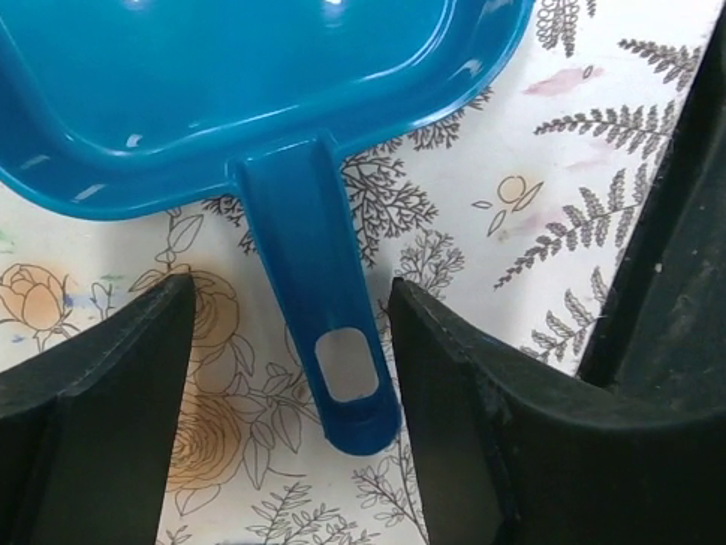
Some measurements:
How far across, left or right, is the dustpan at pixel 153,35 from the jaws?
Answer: Left by 0.031 m
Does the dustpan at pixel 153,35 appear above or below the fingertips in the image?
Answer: Above
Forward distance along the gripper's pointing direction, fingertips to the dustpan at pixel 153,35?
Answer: ~0.033 m
